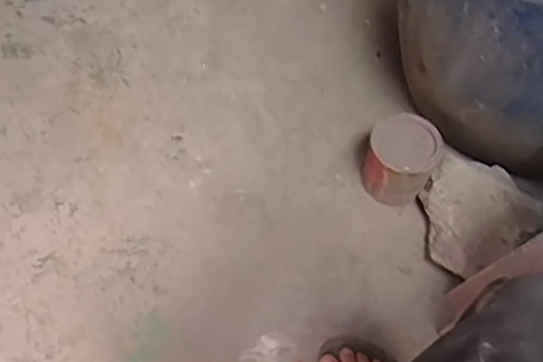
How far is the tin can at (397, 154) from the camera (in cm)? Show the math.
Endpoints: (402, 113), (402, 206)
Physical size ≈ 14.4 cm
Size in pixels = 206 - 113 = 93 px
Focal length ≈ 570 px
Distance from the camera = focal length * physical size / size in pixels = 570 * 14.4 / 93 = 88.3 cm
